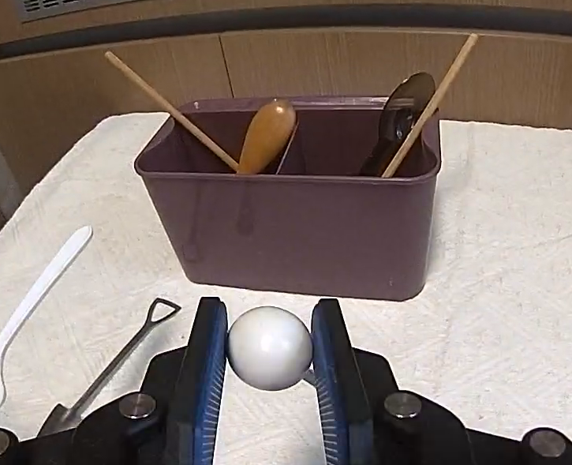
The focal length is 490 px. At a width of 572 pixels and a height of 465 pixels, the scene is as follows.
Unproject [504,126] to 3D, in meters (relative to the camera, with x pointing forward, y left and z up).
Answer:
(0.446, -0.221, 0.102)

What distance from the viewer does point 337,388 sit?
0.088m

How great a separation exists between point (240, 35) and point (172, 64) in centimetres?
10.0

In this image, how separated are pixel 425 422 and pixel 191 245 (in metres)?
0.270

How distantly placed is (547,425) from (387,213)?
157 millimetres

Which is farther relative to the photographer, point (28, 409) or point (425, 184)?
point (28, 409)

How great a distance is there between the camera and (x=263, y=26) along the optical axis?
0.478 meters

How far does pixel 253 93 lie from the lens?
53.1 centimetres

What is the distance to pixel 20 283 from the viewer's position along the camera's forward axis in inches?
15.14

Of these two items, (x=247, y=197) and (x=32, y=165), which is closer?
(x=247, y=197)

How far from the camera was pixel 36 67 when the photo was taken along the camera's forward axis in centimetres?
60.1

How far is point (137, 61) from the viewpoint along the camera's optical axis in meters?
0.548

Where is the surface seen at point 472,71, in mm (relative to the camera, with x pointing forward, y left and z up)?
(429, -184, 153)

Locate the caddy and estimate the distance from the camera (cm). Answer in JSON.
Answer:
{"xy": [293, 204], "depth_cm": 27.9}

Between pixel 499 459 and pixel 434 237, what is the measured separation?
298 millimetres

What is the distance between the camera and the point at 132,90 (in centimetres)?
57.9

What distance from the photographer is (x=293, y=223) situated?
0.952 ft

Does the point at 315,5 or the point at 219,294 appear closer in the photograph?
the point at 219,294
